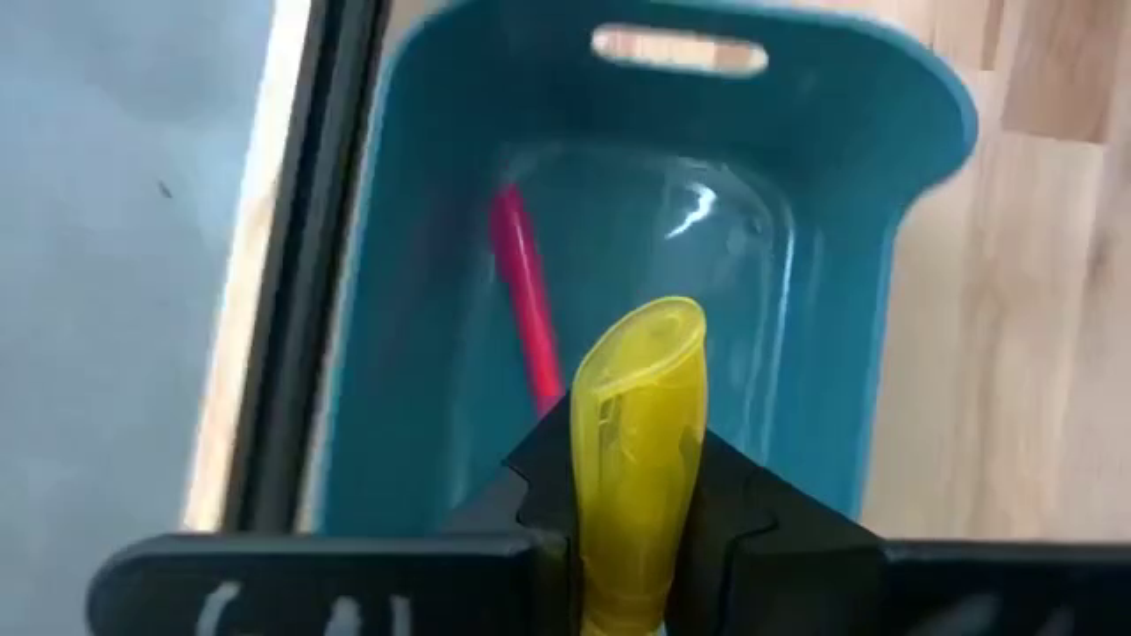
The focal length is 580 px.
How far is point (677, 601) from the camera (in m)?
0.08
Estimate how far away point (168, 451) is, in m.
1.11
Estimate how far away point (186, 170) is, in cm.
112.4
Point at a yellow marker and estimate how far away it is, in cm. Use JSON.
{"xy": [638, 407], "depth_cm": 6.3}
